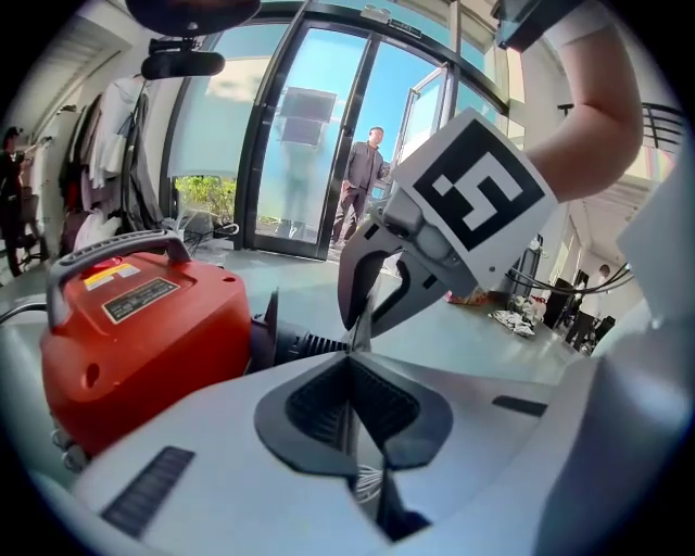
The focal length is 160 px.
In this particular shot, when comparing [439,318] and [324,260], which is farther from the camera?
[324,260]

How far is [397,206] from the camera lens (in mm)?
107

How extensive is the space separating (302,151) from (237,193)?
732mm

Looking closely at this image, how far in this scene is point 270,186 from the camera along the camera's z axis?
139.5cm

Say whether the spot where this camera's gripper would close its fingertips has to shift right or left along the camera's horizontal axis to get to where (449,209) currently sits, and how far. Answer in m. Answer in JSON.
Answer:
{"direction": "right", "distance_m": 0.055}

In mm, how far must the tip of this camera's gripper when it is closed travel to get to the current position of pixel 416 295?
75

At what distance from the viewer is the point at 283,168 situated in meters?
1.339

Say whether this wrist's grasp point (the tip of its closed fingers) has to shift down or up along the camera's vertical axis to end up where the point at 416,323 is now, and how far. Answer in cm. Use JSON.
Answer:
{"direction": "down", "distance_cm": 28.7}

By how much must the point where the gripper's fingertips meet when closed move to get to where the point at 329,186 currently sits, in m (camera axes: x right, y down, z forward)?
(-0.150, -0.904, 1.324)

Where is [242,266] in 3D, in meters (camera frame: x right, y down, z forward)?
(-0.843, -0.077, 1.228)

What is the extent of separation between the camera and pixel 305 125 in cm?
117.6

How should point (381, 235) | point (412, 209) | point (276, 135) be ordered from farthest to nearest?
point (276, 135), point (381, 235), point (412, 209)

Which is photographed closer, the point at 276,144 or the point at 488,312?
the point at 276,144

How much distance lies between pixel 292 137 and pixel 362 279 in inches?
68.17

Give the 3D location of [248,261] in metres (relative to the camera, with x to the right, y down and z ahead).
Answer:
(-0.863, -0.132, 1.341)

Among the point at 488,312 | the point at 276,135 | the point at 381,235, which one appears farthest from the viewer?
the point at 488,312

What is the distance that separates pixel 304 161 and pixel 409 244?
1.651 meters

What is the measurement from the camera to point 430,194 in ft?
0.290

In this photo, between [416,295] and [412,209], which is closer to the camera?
[412,209]

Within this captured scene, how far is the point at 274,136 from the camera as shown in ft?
3.876

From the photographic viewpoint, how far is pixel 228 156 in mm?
1173

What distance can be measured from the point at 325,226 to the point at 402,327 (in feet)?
3.837

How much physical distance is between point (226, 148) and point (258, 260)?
3.862 ft

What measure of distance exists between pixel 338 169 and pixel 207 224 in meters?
1.322

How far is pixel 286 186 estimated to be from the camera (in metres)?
1.416

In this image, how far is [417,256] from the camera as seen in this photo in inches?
5.13

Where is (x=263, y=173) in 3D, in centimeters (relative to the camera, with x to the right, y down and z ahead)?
(-77.9, -98.7, 132.6)
